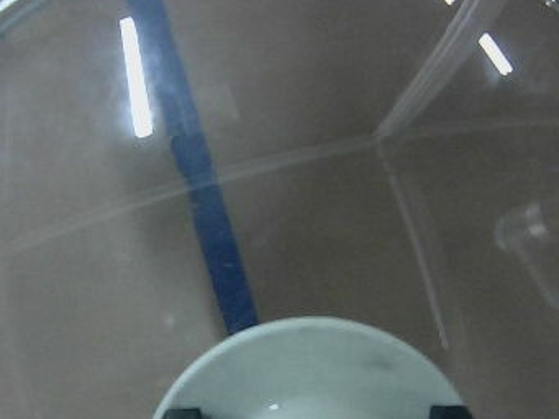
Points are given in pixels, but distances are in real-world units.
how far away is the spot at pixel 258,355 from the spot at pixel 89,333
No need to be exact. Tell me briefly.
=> roughly 11 cm
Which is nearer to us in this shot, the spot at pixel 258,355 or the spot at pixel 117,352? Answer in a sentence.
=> That would be the spot at pixel 258,355.
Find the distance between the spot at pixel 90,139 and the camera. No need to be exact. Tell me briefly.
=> Looks like 23 cm.
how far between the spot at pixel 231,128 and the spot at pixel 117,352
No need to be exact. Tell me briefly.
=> Around 8 cm.
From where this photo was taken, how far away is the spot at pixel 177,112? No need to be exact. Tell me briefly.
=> Depth: 23 cm.
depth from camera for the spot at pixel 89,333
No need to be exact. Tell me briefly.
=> About 24 cm from the camera.
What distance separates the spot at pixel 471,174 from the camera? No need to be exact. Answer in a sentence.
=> It's about 23 cm away.
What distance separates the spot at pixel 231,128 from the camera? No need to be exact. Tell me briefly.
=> 23 cm or so.
